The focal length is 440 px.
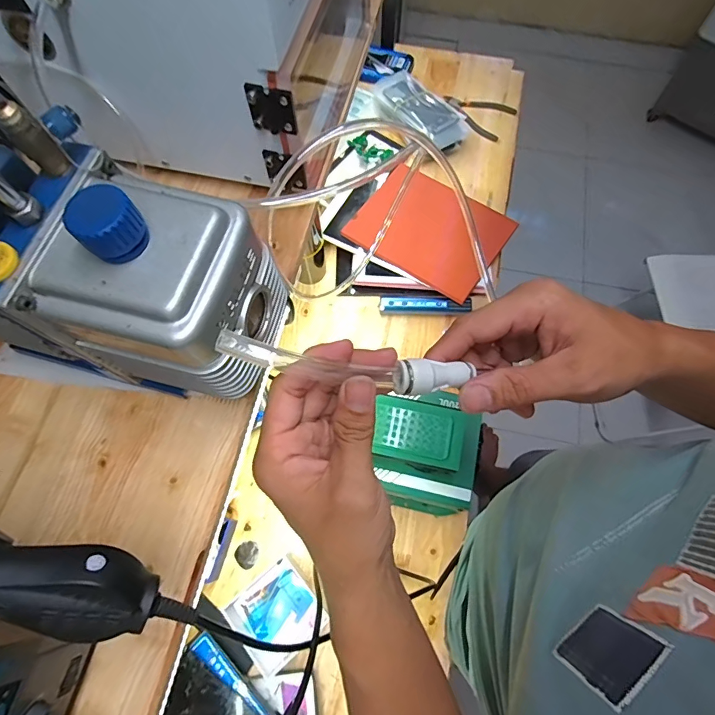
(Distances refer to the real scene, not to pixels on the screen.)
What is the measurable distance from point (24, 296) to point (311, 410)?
18.1cm

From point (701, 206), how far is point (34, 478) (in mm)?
2169

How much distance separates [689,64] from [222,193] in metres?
1.654

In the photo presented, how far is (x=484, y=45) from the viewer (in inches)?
68.35

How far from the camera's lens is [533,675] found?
22.6 cm

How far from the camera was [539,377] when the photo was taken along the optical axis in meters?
0.233

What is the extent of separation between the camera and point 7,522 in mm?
360

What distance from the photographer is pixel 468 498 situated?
55.6 cm

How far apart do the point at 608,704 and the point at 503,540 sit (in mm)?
168

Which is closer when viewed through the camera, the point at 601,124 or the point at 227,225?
the point at 227,225

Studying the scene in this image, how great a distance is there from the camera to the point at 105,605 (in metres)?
0.248

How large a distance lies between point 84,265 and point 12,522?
24.7 centimetres

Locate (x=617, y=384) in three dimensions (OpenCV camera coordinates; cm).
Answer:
(13.8, 1.5, 23.4)

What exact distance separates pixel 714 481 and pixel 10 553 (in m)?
0.402

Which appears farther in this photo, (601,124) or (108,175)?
(601,124)

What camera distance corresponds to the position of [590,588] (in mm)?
252

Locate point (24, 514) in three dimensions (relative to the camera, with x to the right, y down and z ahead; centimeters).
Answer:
(-27.5, 13.0, 36.3)

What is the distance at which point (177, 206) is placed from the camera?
0.272 meters

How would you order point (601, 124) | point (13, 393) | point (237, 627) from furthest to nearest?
1. point (601, 124)
2. point (237, 627)
3. point (13, 393)

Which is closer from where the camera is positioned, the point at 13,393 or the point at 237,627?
the point at 13,393

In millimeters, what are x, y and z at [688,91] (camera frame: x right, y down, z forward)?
(1077, -865, 1429)

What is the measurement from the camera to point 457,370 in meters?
0.246

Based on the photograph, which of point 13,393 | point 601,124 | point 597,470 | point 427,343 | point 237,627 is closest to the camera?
point 597,470
